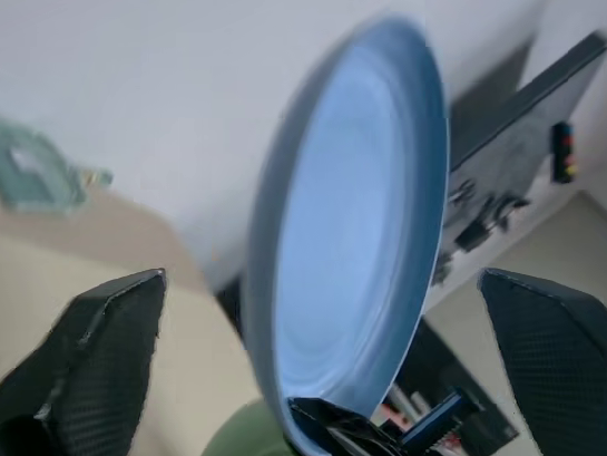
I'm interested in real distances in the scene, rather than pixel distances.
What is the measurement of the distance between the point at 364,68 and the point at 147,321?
0.503 feet

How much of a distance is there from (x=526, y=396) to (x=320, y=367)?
0.440ft

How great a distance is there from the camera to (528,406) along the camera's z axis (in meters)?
0.085

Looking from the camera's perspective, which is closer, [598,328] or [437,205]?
[598,328]

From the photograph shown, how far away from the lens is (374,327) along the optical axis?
0.822 ft

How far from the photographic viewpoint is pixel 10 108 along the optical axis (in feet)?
1.843

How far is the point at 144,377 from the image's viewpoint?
84 millimetres

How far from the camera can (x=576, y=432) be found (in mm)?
71

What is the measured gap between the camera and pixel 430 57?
222 mm

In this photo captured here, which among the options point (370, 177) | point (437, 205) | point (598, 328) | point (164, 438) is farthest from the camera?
point (164, 438)

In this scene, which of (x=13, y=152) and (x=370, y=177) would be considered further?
(x=13, y=152)

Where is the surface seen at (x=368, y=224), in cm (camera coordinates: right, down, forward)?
(3.2, -0.1, 22.4)

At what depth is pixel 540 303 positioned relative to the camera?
0.269 feet

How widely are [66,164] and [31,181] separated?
0.088 m

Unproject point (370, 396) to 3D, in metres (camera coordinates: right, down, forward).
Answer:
(0.038, 0.097, 0.252)

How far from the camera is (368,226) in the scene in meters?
0.225

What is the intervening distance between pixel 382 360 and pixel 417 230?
0.254ft

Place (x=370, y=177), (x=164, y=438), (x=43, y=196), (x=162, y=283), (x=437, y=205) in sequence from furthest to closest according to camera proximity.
(x=43, y=196)
(x=164, y=438)
(x=437, y=205)
(x=370, y=177)
(x=162, y=283)

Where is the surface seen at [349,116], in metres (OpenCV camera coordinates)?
(0.021, -0.050, 0.203)

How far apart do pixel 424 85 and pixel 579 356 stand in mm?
192

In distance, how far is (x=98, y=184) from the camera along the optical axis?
0.723 m

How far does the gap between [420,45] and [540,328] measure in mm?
165

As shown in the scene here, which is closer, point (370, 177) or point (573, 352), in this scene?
point (573, 352)
